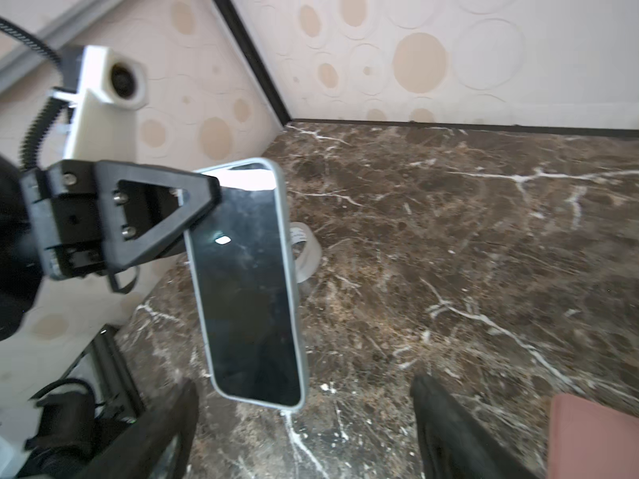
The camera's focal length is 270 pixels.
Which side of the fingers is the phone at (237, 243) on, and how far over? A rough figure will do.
Should be 4 cm left.
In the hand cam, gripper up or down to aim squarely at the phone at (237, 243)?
Move the hand up.
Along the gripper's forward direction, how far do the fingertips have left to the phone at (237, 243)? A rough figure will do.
I'd say 8 cm.
